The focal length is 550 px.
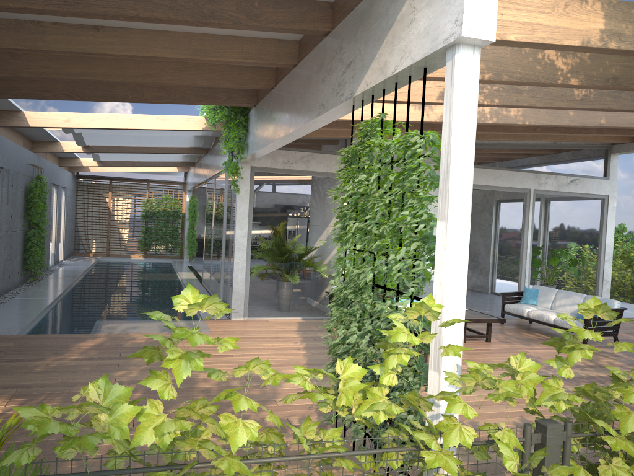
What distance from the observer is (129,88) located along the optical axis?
7.55m

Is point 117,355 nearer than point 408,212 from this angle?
No

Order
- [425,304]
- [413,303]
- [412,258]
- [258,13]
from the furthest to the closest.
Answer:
[258,13] > [412,258] > [413,303] > [425,304]

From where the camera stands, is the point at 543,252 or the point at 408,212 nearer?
the point at 408,212

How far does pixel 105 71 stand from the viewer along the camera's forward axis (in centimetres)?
635

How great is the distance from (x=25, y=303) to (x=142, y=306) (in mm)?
2055

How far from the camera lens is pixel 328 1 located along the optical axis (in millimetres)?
4779

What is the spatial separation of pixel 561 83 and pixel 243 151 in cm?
465

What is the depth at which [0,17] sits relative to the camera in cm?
501

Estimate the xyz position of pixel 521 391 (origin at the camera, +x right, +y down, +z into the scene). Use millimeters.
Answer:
(957, 717, 2569)

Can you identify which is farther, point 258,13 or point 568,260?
point 568,260

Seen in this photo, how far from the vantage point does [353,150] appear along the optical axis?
4304mm

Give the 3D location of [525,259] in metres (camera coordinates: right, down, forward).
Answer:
(4.26, 0.44, 11.19)

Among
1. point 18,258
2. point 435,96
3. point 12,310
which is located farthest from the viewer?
point 18,258

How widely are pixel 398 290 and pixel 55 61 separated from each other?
4.97 m

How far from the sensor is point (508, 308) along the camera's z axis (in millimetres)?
10328

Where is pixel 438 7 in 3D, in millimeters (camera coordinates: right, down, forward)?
(655, -1244, 2969)

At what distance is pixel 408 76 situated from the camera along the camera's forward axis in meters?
3.49

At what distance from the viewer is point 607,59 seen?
5793 millimetres

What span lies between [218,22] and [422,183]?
239 cm

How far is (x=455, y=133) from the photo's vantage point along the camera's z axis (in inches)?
112

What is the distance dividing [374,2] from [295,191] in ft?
19.7

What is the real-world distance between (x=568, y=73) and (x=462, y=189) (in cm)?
362
